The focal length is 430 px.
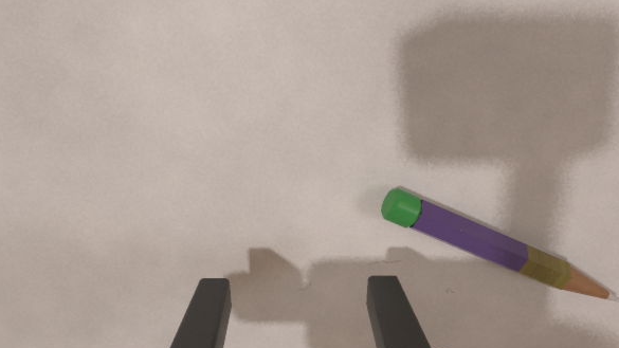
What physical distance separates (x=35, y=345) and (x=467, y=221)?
162mm

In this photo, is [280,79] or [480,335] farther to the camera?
[480,335]

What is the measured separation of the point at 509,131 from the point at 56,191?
5.43 inches

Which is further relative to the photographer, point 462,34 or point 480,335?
point 480,335

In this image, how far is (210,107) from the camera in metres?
0.12

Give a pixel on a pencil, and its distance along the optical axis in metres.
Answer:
(487, 243), 0.130 metres

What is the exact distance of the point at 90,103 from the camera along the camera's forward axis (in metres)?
0.12

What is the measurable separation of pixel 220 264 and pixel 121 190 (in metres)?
0.04

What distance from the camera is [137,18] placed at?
11.2 cm

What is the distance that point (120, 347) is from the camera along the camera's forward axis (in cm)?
16.1

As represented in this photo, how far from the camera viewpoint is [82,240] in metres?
0.14

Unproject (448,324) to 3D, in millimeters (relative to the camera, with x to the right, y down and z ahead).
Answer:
(50, 54, 156)

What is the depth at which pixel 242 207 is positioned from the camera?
0.445 feet

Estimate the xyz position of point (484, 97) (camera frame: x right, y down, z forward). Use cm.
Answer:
(4.9, -2.1, 12.1)

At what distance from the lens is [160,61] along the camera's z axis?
4.58 inches

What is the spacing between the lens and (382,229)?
13.9 cm
